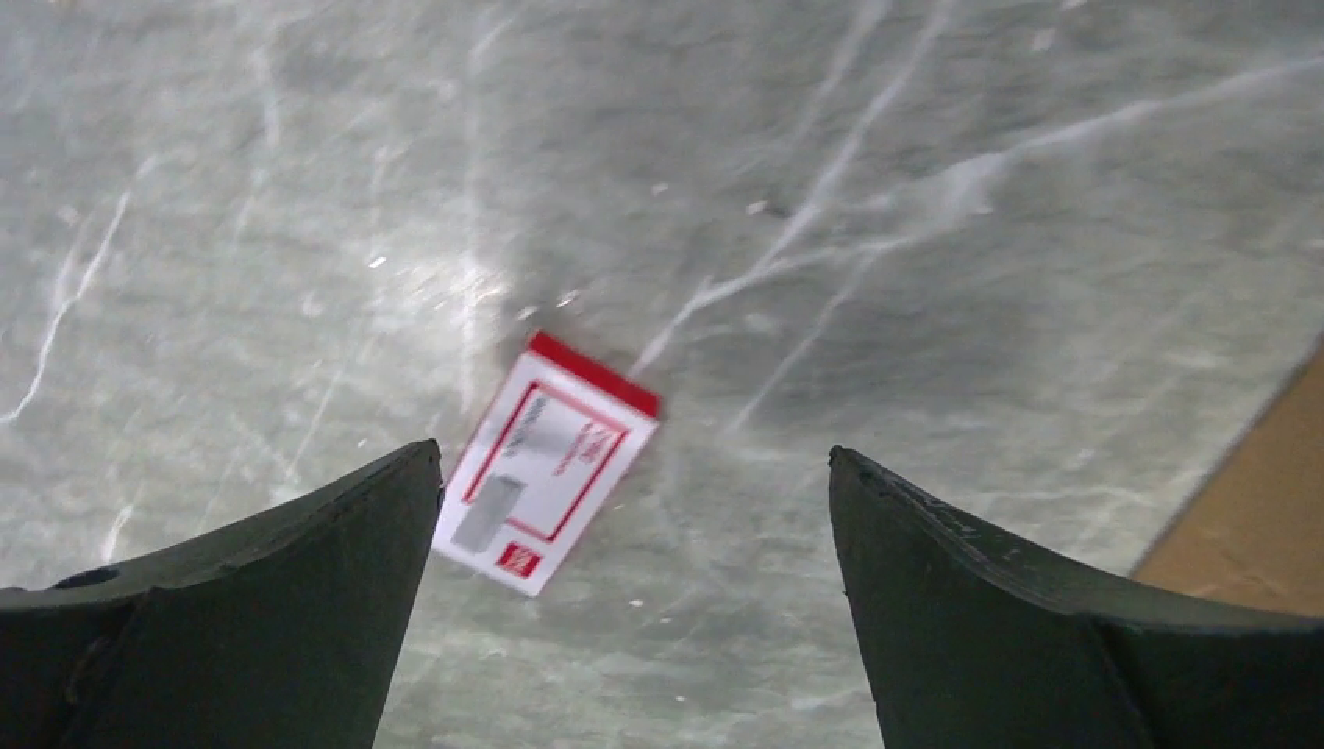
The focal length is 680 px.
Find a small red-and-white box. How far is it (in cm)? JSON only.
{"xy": [567, 425], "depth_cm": 16.9}
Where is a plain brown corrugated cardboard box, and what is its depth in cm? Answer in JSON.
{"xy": [1238, 550], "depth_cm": 16.7}
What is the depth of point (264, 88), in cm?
15.1
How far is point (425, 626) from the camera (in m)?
0.220
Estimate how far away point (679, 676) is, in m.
0.223
